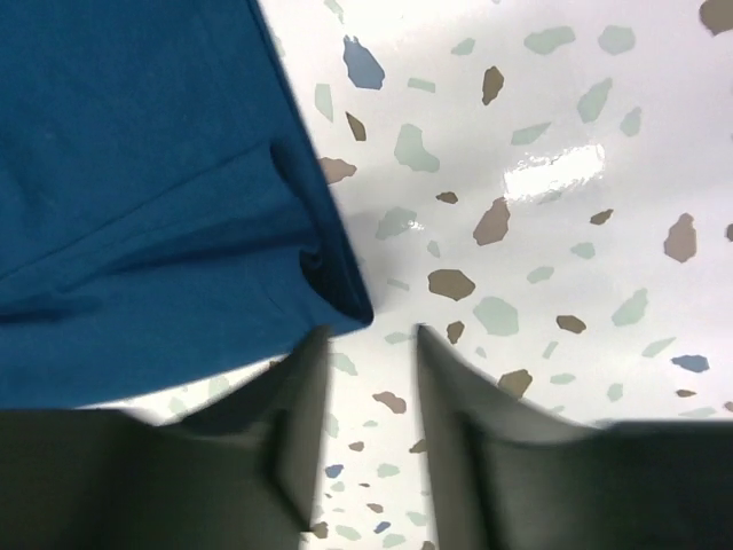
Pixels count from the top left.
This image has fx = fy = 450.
Looking at this photo, what's the depth of the spot at x=625, y=221?
a) 0.096 metres
b) 0.180 metres
c) 0.051 metres
d) 0.027 metres
b) 0.180 metres
Next: the spot at x=435, y=452 or the spot at x=70, y=260, which is closer to the camera?
a) the spot at x=435, y=452
b) the spot at x=70, y=260
a) the spot at x=435, y=452
Estimate the camera's range to the spot at x=711, y=283.
a) 0.309 metres
b) 0.185 metres
c) 0.516 metres
b) 0.185 metres
Can you tell how far the spot at x=373, y=150 is from the camera?
a) 0.185 metres
b) 0.292 metres
a) 0.185 metres
Need the farther of the spot at x=162, y=218 and the spot at x=211, y=366 from the camera.
a) the spot at x=211, y=366
b) the spot at x=162, y=218
a) the spot at x=211, y=366
